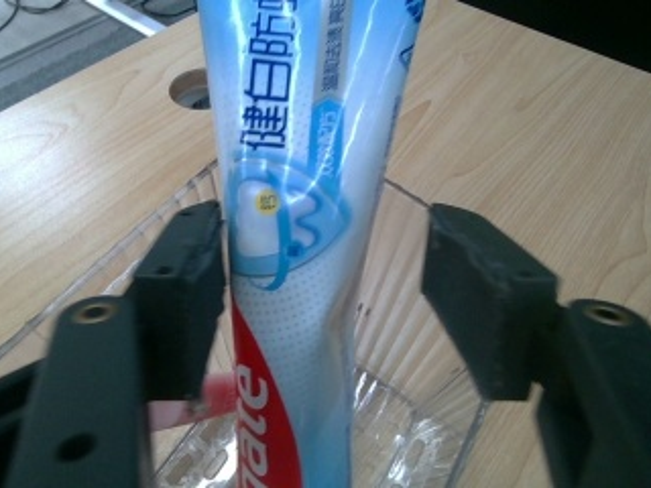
The depth of the surface at [428, 23] minus the depth of the surface at [641, 125] comes out to 2.4 in.
Between the surface at [641, 125] and the surface at [340, 440], the distance is 13.3 in.
Measured point to point, the surface at [434, 59] and the surface at [409, 96] are 2.1 in apart.
